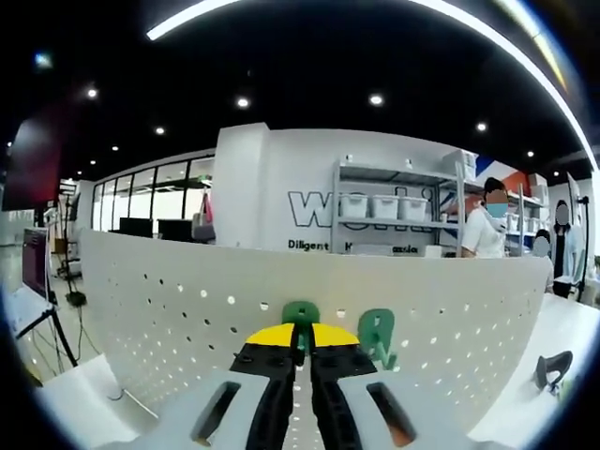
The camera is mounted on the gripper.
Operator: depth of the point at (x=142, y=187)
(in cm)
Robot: 357.5 cm
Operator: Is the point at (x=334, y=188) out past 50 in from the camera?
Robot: Yes
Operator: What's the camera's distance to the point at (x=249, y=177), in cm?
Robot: 238.3 cm
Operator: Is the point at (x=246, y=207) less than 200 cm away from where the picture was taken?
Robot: No
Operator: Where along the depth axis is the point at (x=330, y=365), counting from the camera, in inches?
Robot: 2.7 in
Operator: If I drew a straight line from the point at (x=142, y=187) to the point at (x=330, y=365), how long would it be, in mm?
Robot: 5361 mm
